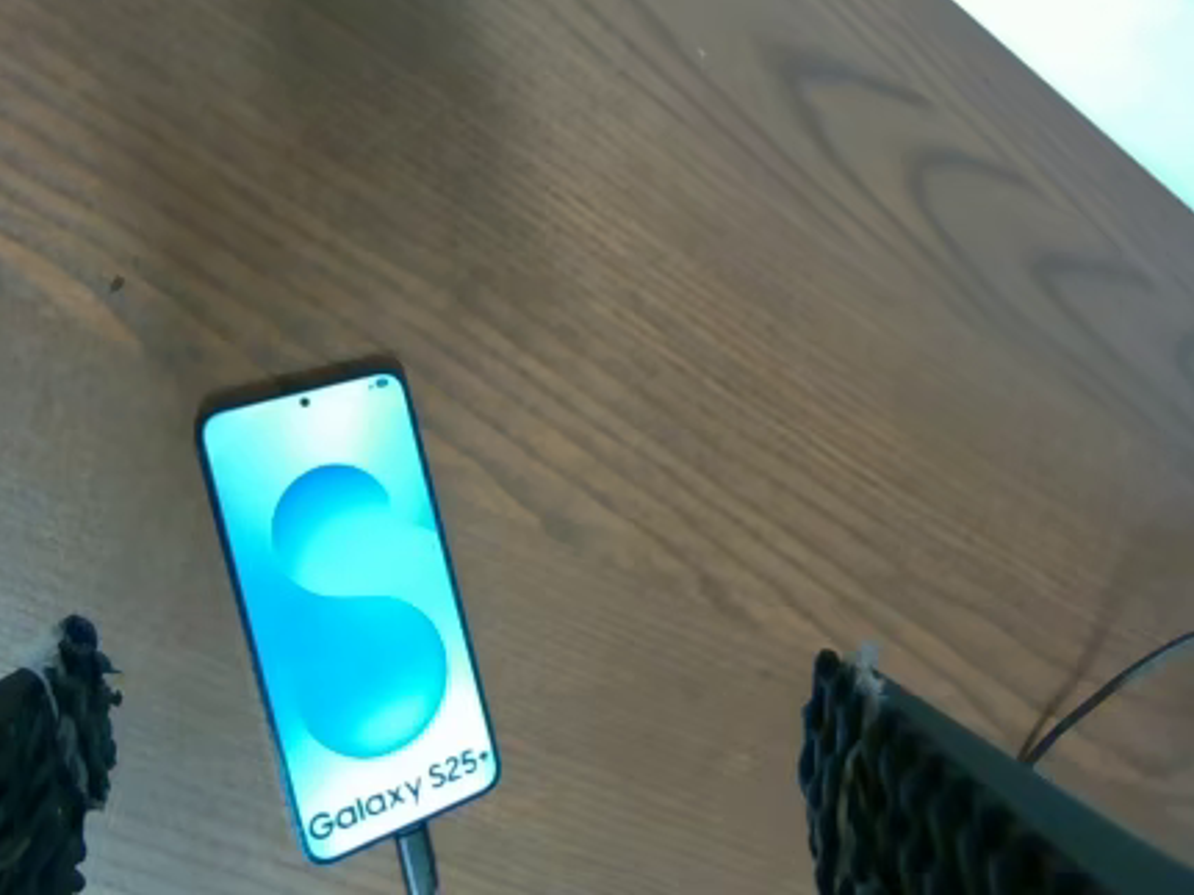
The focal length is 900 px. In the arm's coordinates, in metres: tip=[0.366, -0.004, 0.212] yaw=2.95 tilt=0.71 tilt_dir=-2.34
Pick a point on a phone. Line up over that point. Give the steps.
Phone: at (311, 453)
Going straight down, the gripper lands at: (170, 574)
Gap right in the picture: about 0.043 m
Gap up in the picture: about 0.041 m
Picture right, in the arm's axes = (cos(yaw), sin(yaw)) = (cos(2.95), sin(2.95)) = (-0.982, 0.190)
Picture up, in the arm's axes = (-sin(yaw), cos(yaw)) = (-0.190, -0.982)
Move = gap right * picture right + gap up * picture up = 0.043 * (-0.982, 0.190) + 0.041 * (-0.190, -0.982) = (-0.050, -0.032) m
Goal = tip + move = (0.366, -0.004) + (-0.050, -0.032) = (0.316, -0.036) m
Distance to move = sqrt((-0.050)^2 + (-0.032)^2) = 0.059 m
Lined up already (within 0.02 m)? 0.059 >= 0.02, so no
